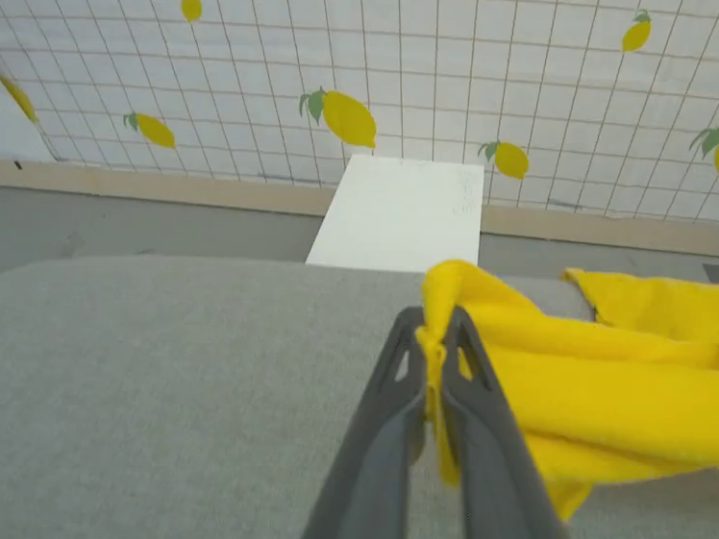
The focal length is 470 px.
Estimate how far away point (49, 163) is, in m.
0.852
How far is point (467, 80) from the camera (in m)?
0.651
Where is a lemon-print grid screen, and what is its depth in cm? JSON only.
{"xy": [428, 75], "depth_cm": 65.4}
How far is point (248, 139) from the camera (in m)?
0.765
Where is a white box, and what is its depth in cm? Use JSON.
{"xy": [397, 213], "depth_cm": 66.8}
